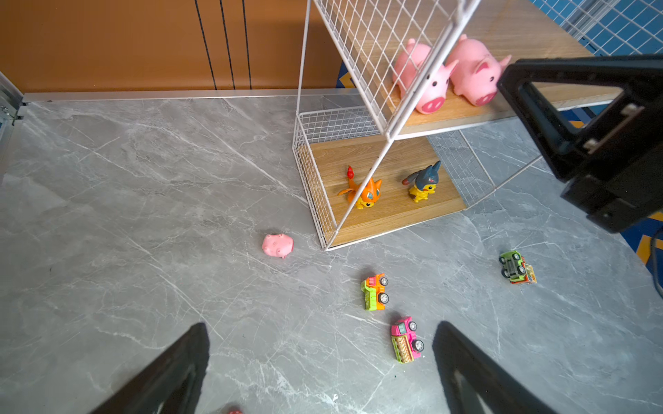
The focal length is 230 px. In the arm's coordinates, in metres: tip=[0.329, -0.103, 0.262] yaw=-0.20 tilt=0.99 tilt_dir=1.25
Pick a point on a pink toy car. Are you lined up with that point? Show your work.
Pink toy car: pixel (408, 347)
Going straight down, the gripper lands at: (286, 341)
Gap right in the picture ≈ 0.161 m
Gap up in the picture ≈ -0.007 m
Picture right, in the arm's axes = (cos(yaw), sin(yaw)) = (cos(-0.20), sin(-0.20)) = (0.980, -0.199)
Picture up, in the arm's axes = (-sin(yaw), cos(yaw)) = (0.199, 0.980)
Move = gap right × picture right + gap up × picture up = 0.161 × (0.980, -0.199) + (-0.007) × (0.199, 0.980) = (0.156, -0.039) m
New position = tip + move = (0.329, -0.103) + (0.156, -0.039) = (0.485, -0.142) m
Distance to move = √(0.156² + (-0.039)²) = 0.161 m
Lined up (within 0.02 m)? 0.161 ≥ 0.02, so no
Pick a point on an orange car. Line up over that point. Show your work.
Orange car: pixel (374, 285)
Going straight down, the gripper lands at: (286, 341)
Gap right in the picture ≈ 0.120 m
Gap up in the picture ≈ 0.066 m
Picture right, in the arm's axes = (cos(yaw), sin(yaw)) = (cos(-0.20), sin(-0.20)) = (0.980, -0.199)
Picture up, in the arm's axes = (-sin(yaw), cos(yaw)) = (0.199, 0.980)
Move = gap right × picture right + gap up × picture up = 0.120 × (0.980, -0.199) + 0.066 × (0.199, 0.980) = (0.131, 0.041) m
New position = tip + move = (0.329, -0.103) + (0.131, 0.041) = (0.460, -0.062) m
Distance to move = √(0.131² + 0.041²) = 0.137 m
Lined up to begin with (within 0.02 m)? 0.137 ≥ 0.02, so no
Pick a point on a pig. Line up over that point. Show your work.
Pig: pixel (475, 76)
Going straight down, the gripper lands at: (286, 341)
Gap right in the picture ≈ 0.111 m
Gap up in the picture ≈ 0.157 m
Picture right, in the arm's axes = (cos(yaw), sin(yaw)) = (cos(-0.20), sin(-0.20)) = (0.980, -0.199)
Picture up, in the arm's axes = (-sin(yaw), cos(yaw)) = (0.199, 0.980)
Move = gap right × picture right + gap up × picture up = 0.111 × (0.980, -0.199) + 0.157 × (0.199, 0.980) = (0.140, 0.132) m
New position = tip + move = (0.329, -0.103) + (0.140, 0.132) = (0.469, 0.029) m
Distance to move = √(0.140² + 0.132²) = 0.192 m
Lined up to begin with (within 0.02 m)? 0.192 ≥ 0.02, so no
